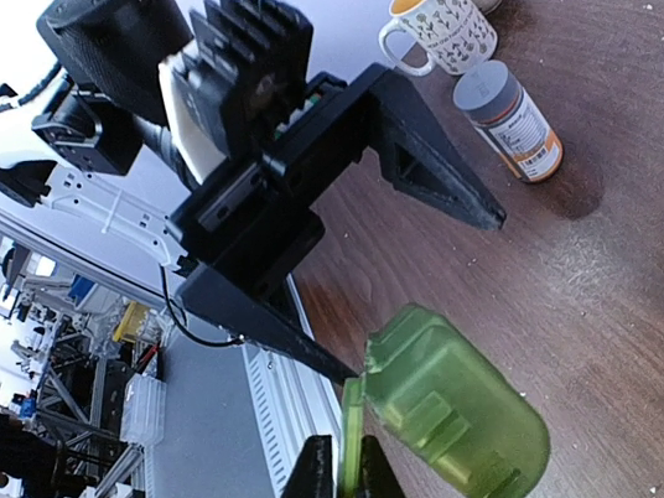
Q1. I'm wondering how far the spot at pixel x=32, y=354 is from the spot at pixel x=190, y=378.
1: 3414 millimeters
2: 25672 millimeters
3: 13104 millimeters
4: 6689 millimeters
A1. 1

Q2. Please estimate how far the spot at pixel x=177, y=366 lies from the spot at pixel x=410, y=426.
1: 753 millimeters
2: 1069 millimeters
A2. 1

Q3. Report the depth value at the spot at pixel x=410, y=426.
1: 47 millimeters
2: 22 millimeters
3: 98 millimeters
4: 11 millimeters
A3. 3

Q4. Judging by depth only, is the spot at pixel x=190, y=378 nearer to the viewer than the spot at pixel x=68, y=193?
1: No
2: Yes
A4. 1

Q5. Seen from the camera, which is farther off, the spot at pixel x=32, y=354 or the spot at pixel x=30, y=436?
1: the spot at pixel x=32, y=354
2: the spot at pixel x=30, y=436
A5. 1

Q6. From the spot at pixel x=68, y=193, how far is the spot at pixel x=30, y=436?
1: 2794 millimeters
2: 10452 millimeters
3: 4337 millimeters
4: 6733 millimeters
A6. 1

